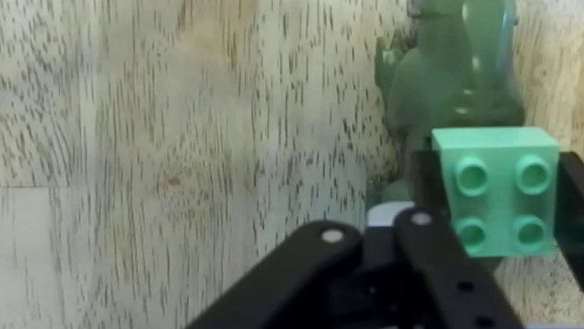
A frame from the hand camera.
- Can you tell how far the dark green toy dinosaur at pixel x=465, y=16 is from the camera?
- 172 mm
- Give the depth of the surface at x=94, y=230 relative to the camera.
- 238 mm
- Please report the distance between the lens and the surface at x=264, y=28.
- 218 mm
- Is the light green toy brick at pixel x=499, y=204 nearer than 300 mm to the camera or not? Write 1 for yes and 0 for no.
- 1
